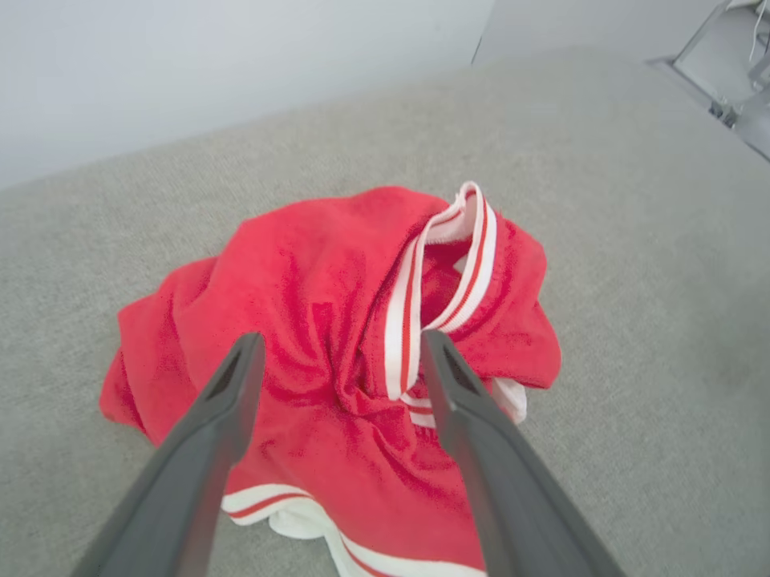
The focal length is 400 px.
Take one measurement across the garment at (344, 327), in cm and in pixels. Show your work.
Real span ≈ 18.0 cm
Endpoints: (272, 526), (395, 187)
Apparent span = sqrt((395 - 272)^2 + (526 - 187)^2) = 361 px
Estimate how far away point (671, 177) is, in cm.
37.5
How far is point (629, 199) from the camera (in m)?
0.346
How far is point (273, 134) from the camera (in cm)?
34.6
